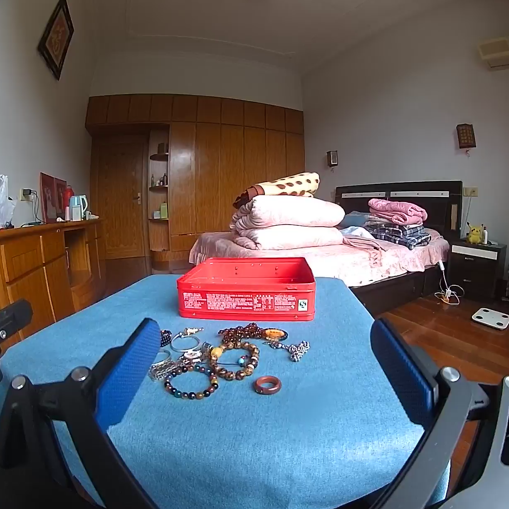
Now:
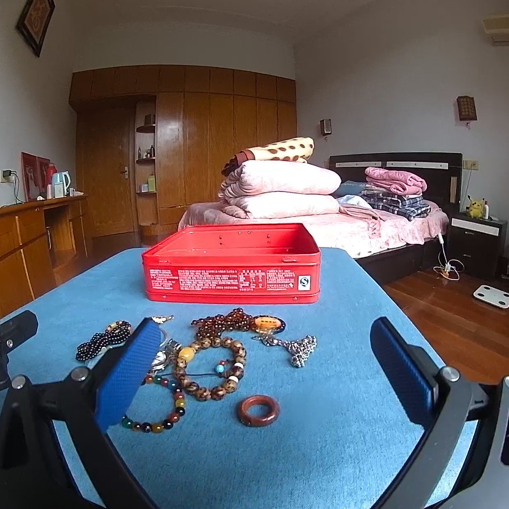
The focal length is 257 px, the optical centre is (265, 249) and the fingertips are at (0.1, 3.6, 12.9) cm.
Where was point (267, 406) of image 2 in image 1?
[273, 383]
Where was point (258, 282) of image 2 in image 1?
[268, 304]
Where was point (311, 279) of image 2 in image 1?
[308, 302]
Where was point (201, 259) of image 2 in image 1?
[223, 286]
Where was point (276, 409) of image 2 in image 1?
[279, 383]
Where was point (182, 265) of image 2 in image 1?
[209, 290]
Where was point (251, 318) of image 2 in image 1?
[262, 329]
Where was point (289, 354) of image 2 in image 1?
[289, 353]
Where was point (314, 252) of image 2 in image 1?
[311, 281]
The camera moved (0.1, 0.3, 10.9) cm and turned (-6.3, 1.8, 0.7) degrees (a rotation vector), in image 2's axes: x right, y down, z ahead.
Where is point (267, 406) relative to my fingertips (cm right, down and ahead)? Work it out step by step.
In image 1: (273, 383)
Lens distortion: too large to triangulate
Estimated depth ≈ 16.3 cm
Right of the camera ≈ 0.2 cm
Down from the camera ≈ 11.6 cm
From the fingertips = (right, down, depth) - fingertips = (0.2, 11.6, 16.3) - (0.1, 3.6, 12.9) = (0.1, 8.0, 3.4) cm
Would closing now pinch that exact spot? no
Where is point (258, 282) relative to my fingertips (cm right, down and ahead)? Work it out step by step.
In image 1: (268, 304)
Lens distortion: small
With the camera's turn undone = (268, 304) rotated by (6.3, -1.8, -0.7) degrees = (260, 275)
Shift in y = 275 - 282 = -7 px, too small to triangulate
Estimated depth ≈ 32.6 cm
Right of the camera = (x - centre x) · depth / focal length = (258 - 265) · 32.6 / 257 = -0.9 cm
Down from the camera = (y - centre y) · depth / focal length = (282 - 249) · 32.6 / 257 = 4.2 cm
From the fingertips = (right, down, depth) - fingertips = (-0.9, 4.2, 32.6) - (0.1, 3.6, 12.9) = (-1.0, 0.6, 19.7) cm
Would closing now pinch that exact spot? no
